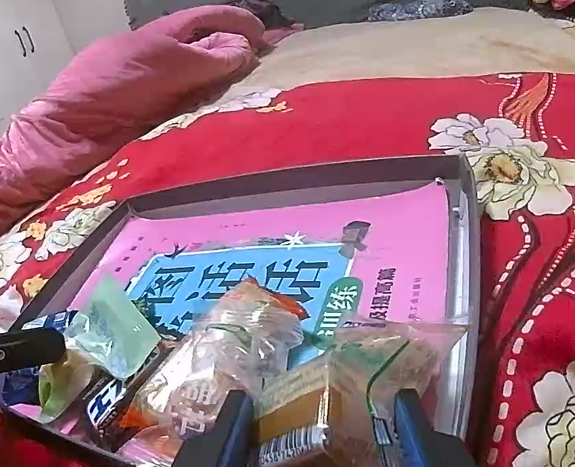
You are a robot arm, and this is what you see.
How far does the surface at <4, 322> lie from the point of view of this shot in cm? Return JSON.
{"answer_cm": 33.4}
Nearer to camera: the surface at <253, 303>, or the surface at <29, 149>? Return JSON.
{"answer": "surface at <253, 303>"}
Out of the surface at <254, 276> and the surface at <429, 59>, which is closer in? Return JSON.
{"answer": "surface at <254, 276>"}
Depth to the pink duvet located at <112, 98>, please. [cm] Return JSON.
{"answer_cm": 75.1}
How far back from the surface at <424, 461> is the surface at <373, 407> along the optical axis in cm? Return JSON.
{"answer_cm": 2.4}
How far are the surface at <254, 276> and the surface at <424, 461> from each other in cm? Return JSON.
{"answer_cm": 18.7}
